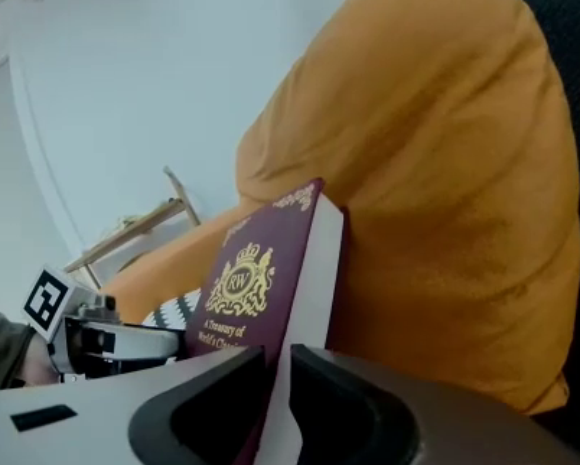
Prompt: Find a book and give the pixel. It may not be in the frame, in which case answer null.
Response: column 261, row 283

